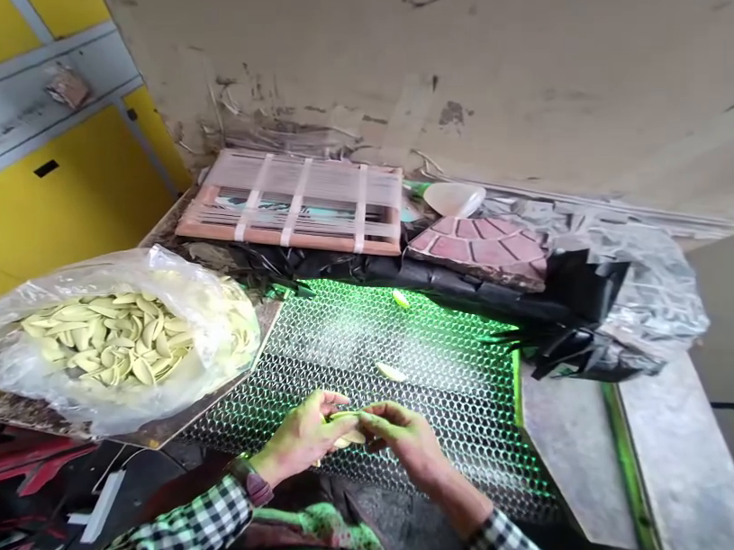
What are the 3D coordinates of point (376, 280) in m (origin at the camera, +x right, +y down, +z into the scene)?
(0.011, 0.011, 0.404)

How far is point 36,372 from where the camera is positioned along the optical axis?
28.0cm

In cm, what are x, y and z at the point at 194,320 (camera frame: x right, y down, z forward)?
(-20.8, 7.3, 31.1)

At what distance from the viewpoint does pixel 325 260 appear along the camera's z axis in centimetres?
38.8

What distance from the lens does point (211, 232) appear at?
1.136ft

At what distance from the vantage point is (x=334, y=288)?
558 mm

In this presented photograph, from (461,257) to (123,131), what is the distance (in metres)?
1.258

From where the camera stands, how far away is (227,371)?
368 mm

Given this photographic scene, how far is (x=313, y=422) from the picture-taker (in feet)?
1.036

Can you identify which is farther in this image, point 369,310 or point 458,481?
point 369,310

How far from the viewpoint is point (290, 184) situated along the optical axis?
451 mm

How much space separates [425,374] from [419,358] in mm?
37

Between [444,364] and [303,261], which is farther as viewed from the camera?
[444,364]

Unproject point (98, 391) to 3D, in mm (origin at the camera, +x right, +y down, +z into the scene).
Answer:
(-332, 190, 289)

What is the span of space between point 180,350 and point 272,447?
205mm

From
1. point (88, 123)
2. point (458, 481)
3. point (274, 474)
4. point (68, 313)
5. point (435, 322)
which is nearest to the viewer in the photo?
point (274, 474)

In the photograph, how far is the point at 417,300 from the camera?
0.582m

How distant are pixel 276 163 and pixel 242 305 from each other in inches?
12.03

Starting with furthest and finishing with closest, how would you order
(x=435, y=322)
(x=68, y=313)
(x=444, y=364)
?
1. (x=435, y=322)
2. (x=444, y=364)
3. (x=68, y=313)

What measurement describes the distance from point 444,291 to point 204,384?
1.198 ft

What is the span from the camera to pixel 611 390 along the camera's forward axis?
1.645 feet

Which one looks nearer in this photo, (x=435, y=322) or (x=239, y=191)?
(x=239, y=191)

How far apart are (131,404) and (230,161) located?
0.478 metres
